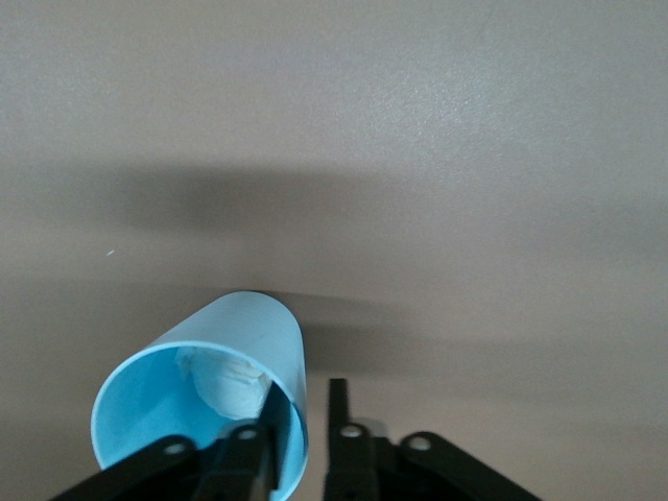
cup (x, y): (224, 365)
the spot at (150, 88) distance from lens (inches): 7.4
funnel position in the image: No funnel in view
